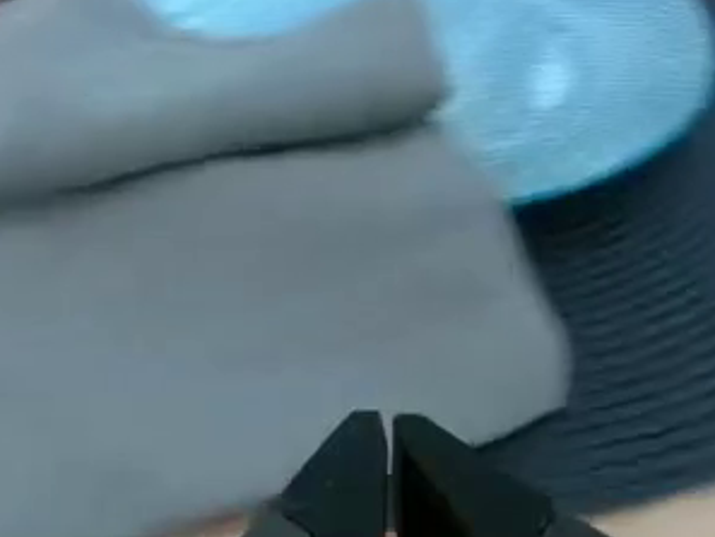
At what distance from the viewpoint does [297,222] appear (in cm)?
21.6

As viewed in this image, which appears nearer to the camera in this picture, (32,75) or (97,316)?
(97,316)

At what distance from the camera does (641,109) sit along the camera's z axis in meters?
0.243

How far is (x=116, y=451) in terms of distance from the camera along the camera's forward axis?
174 millimetres

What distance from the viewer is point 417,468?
8.7 centimetres

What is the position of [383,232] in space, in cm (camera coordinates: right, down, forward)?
(0.7, -1.0, 21.3)

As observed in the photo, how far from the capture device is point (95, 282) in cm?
20.8

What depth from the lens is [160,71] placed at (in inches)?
9.37

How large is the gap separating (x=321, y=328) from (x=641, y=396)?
7.9 cm

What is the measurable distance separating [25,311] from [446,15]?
187 millimetres

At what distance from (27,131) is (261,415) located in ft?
0.388

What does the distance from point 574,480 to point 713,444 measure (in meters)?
0.035

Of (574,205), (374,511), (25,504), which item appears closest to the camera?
(374,511)

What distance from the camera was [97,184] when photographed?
230mm

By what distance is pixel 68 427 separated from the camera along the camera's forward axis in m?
0.178

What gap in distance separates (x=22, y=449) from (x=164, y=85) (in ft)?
0.373

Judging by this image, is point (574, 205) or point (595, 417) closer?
point (595, 417)

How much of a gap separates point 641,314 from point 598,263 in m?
0.020

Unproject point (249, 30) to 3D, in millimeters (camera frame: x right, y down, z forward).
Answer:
(-41, -89, 296)

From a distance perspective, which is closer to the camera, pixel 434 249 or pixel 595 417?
pixel 595 417

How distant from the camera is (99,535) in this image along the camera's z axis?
16.0cm

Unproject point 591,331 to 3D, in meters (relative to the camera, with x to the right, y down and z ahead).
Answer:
(0.059, 0.016, 0.200)

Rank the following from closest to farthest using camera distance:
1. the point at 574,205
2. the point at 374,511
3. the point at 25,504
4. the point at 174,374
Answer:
the point at 374,511
the point at 25,504
the point at 174,374
the point at 574,205
